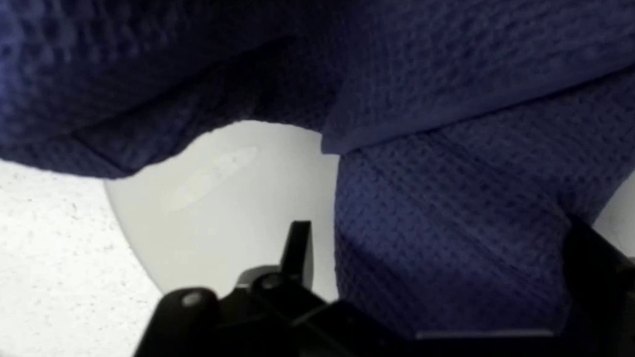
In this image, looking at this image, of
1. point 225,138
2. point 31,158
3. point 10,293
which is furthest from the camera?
point 10,293

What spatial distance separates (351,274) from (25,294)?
0.292 m

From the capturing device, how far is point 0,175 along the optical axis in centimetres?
27.9

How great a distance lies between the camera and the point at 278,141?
21.8 centimetres

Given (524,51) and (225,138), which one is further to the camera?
(225,138)

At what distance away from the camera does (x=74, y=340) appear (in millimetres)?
350

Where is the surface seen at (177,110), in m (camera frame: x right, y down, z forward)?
(-0.039, -0.019, 0.130)

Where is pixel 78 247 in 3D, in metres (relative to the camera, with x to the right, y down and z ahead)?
(-0.151, 0.044, 0.294)

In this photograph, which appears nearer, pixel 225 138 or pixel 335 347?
pixel 335 347

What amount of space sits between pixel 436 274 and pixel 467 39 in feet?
0.228

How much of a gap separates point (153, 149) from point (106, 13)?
0.040 meters

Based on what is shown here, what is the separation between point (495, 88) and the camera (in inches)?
4.87

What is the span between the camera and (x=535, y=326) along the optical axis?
0.127m

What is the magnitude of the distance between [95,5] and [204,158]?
0.459 feet

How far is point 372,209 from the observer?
0.145 meters

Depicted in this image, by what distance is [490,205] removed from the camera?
12.9cm

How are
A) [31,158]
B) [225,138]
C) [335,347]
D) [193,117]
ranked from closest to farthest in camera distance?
[335,347] → [31,158] → [193,117] → [225,138]

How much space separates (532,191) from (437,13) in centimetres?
5.8

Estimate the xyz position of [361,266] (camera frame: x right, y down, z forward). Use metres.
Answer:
(0.015, 0.029, 0.147)

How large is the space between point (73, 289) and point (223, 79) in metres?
0.246

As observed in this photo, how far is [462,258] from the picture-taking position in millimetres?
131

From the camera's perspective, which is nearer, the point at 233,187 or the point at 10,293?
the point at 233,187

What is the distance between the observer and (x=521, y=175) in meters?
0.129
